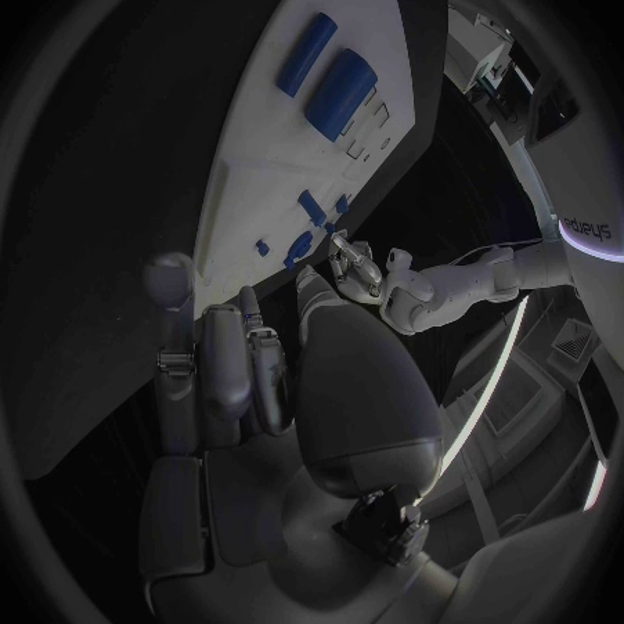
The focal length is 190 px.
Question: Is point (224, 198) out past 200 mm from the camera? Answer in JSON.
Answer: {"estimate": false}

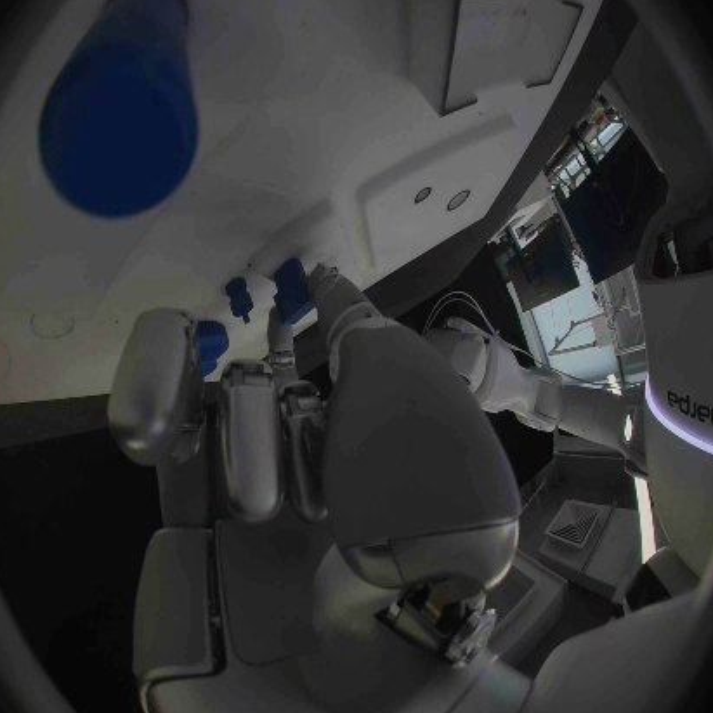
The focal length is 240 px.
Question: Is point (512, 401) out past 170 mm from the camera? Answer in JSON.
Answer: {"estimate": true}

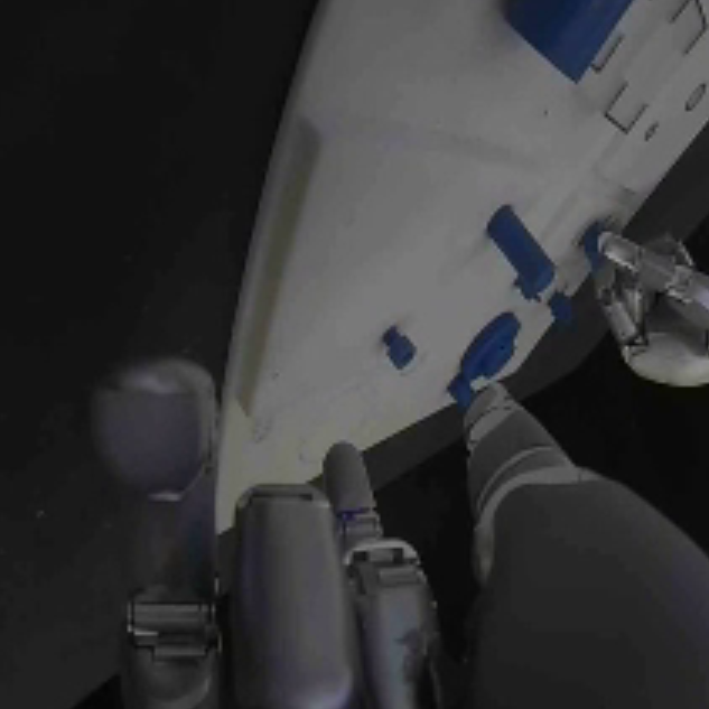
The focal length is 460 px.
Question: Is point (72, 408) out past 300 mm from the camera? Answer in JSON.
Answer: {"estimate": false}

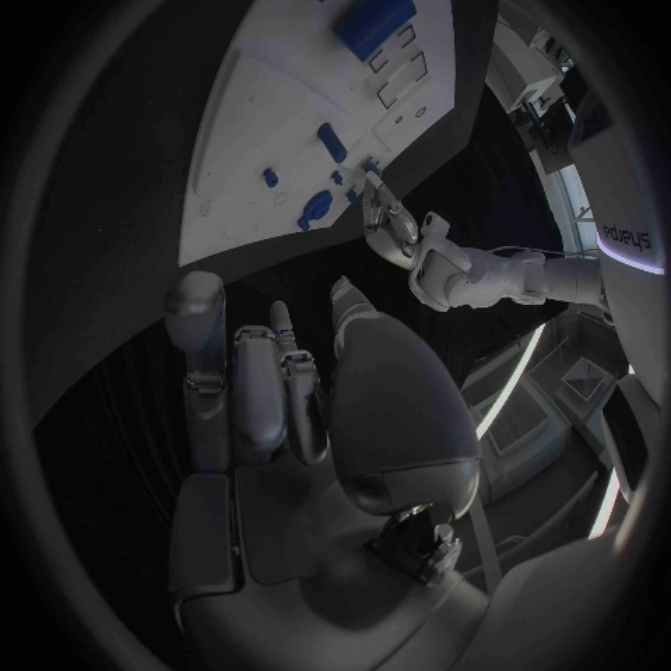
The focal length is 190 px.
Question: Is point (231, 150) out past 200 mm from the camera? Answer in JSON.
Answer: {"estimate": false}

